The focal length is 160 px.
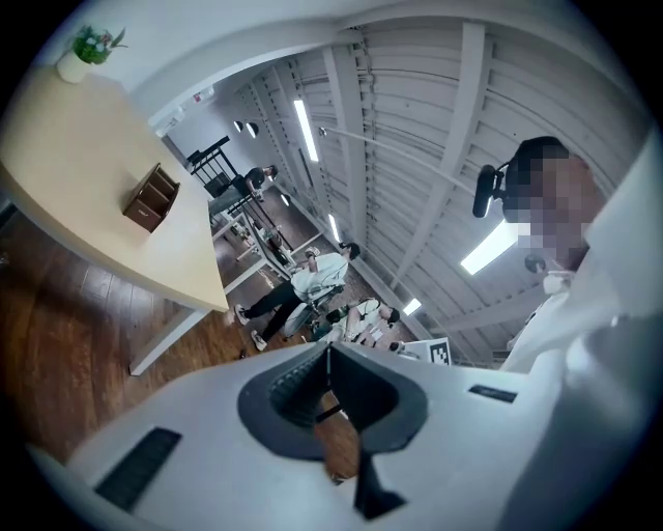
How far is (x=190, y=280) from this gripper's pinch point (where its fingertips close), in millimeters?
499

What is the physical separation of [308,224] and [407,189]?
3348 mm

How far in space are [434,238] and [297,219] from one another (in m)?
3.97

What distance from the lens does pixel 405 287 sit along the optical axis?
11.771ft

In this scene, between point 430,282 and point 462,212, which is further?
point 430,282

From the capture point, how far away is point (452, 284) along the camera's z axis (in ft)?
8.19

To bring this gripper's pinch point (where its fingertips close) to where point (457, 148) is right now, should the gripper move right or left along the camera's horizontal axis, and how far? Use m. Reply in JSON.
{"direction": "right", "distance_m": 1.069}

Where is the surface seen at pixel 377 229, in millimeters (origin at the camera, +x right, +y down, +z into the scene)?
(1127, -849, 3714)

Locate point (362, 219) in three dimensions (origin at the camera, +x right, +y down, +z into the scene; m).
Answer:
(0.734, -1.089, 3.673)

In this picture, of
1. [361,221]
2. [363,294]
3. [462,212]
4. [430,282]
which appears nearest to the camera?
[462,212]

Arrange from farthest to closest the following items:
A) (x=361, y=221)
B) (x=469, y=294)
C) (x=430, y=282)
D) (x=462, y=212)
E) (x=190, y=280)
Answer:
(x=361, y=221)
(x=430, y=282)
(x=469, y=294)
(x=462, y=212)
(x=190, y=280)

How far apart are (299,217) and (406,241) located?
3.39 m

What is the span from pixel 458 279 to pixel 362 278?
2.82 meters

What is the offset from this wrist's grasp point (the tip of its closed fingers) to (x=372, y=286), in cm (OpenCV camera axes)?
(123.0, 63.8, 454.1)

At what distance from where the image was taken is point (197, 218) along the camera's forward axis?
0.61 m

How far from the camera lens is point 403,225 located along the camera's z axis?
280.6 centimetres

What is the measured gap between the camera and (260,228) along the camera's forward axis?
84.08 inches

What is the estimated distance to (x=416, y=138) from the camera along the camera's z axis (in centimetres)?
143.8

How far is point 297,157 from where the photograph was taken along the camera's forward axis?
13.181 ft

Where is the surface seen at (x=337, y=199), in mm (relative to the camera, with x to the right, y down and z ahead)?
(153, -1837, 4250)

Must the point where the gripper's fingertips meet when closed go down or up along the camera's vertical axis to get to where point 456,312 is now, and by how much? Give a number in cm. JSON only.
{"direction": "down", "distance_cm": 99.2}

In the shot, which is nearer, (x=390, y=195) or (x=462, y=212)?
(x=462, y=212)

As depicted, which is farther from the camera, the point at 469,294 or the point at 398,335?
the point at 398,335

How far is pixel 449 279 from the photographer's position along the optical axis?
2.50 m

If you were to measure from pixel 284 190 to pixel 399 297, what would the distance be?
17.237ft

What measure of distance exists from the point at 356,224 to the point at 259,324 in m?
2.98

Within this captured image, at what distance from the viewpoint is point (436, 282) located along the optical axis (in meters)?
2.89
